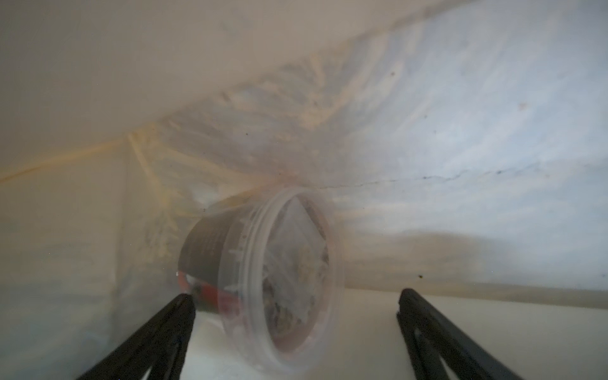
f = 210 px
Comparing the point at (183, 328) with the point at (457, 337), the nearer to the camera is the point at (457, 337).
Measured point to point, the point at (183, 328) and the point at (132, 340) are 24 millimetres apart.
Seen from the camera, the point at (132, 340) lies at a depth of 68 millimetres.
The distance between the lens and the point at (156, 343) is 72 millimetres.
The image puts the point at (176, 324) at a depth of 83 millimetres.
